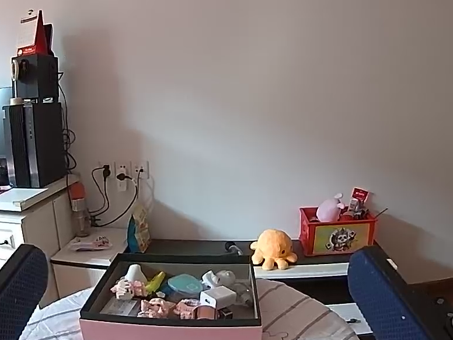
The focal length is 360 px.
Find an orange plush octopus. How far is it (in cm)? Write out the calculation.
Location: (275, 247)
Endpoints: (252, 253), (293, 247)
Apparent span = √((293 − 252)² + (253 − 247)²) = 41 px
True span ≈ 16.8 cm
Distance = focal length × true span ÷ apparent span = 360 × 16.8 ÷ 41 = 147.5 cm
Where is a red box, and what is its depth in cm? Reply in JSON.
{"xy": [336, 232], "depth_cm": 140.6}
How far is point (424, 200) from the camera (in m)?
1.540
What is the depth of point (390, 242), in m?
1.582
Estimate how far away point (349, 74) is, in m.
1.536
